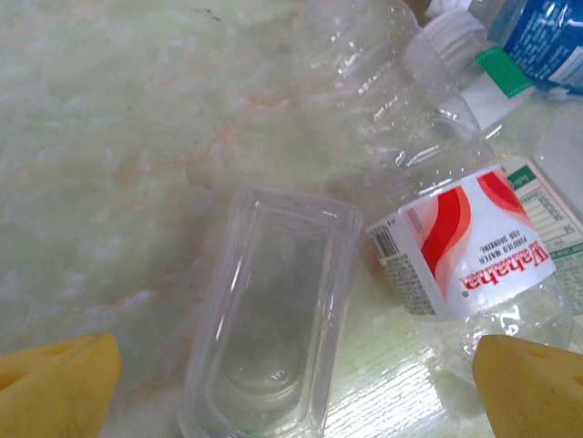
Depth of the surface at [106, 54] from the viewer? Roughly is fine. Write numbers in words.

Two hundred eleven millimetres.

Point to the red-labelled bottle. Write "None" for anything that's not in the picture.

[465, 247]

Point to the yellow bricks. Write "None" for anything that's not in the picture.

None

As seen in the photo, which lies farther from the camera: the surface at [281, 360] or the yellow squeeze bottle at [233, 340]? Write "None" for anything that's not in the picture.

None

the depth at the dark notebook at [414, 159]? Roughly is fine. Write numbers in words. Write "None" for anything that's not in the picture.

None

